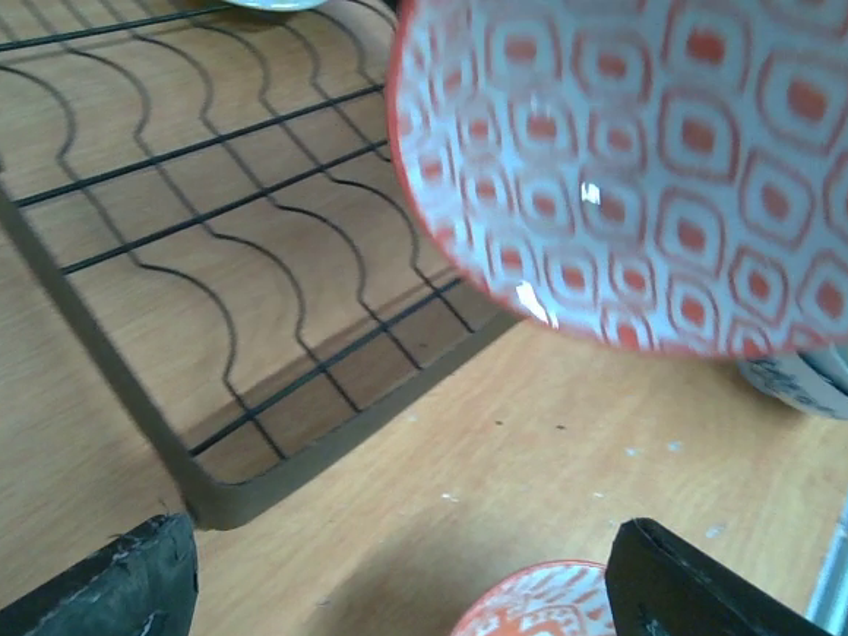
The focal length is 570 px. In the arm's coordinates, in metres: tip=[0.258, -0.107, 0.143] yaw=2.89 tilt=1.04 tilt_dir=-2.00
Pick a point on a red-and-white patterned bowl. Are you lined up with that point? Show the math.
Red-and-white patterned bowl: pixel (641, 168)
Going straight down, the gripper lands at: (291, 630)
Gap right in the picture ≈ 0.053 m
Gap up in the picture ≈ 0.089 m
Picture right, in the arm's axes = (cos(yaw), sin(yaw)) = (cos(2.89), sin(2.89)) = (-0.969, 0.249)
Picture up, in the arm's axes = (-sin(yaw), cos(yaw)) = (-0.249, -0.969)
Move = gap right × picture right + gap up × picture up = 0.053 × (-0.969, 0.249) + 0.089 × (-0.249, -0.969) = (-0.074, -0.073) m
New position = tip + move = (0.258, -0.107) + (-0.074, -0.073) = (0.184, -0.180) m
Length of the move = √((-0.074)² + (-0.073)²) = 0.104 m
Lined up (within 0.02 m)? 0.104 ≥ 0.02, so no
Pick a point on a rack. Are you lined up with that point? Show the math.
Rack: pixel (176, 157)
Going straight down, the gripper lands at: (291, 630)
Gap right in the picture ≈ -0.081 m
Gap up in the picture ≈ 0.195 m
Picture right, in the arm's axes = (cos(yaw), sin(yaw)) = (cos(2.89), sin(2.89)) = (-0.969, 0.249)
Picture up, in the arm's axes = (-sin(yaw), cos(yaw)) = (-0.249, -0.969)
Move = gap right × picture right + gap up × picture up = -0.081 × (-0.969, 0.249) + 0.195 × (-0.249, -0.969) = (0.030, -0.209) m
New position = tip + move = (0.258, -0.107) + (0.030, -0.209) = (0.288, -0.316) m
Length of the move = √(0.030² + (-0.209)²) = 0.211 m
Lined up (within 0.02 m)? 0.211 ≥ 0.02, so no
